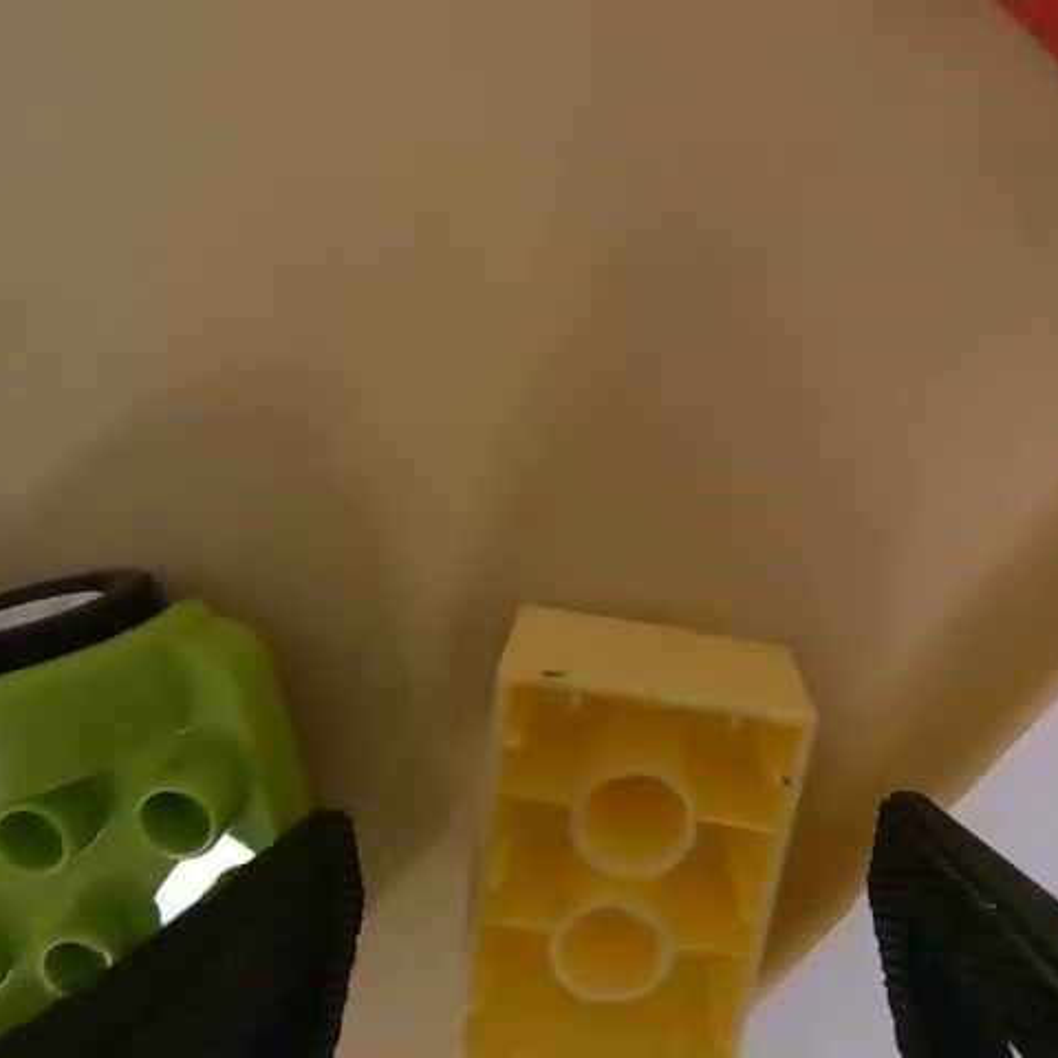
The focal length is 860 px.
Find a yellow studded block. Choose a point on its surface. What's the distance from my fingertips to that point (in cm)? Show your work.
Where the fingertips would meet: pixel (614, 849), depth ~ 9.5 cm
Yellow studded block: pixel (651, 748), depth ~ 8.7 cm
Forward = object depth - fingertip depth = 8.7 - 9.5 = -0.8 cm
Right of the fingertips ~ 0.4 cm
Down from the fingertips ~ -1.3 cm
Straight-line distance = sqrt(forward**2 + right**2 + down**2) = sqrt((-0.8)**2 + 0.4**2 + (-1.3)**2) = 1.6 cm
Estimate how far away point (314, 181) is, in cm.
9.7
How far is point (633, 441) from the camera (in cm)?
10.3
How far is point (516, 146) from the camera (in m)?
0.10
